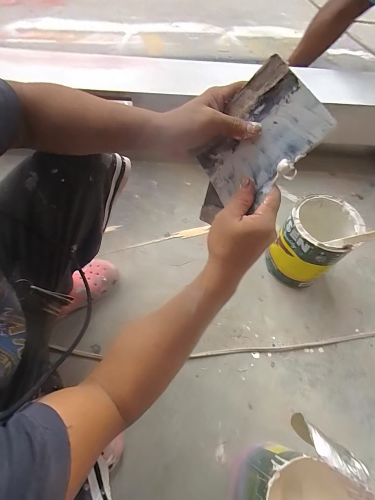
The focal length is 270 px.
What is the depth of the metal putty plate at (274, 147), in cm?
30.2
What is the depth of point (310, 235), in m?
0.636
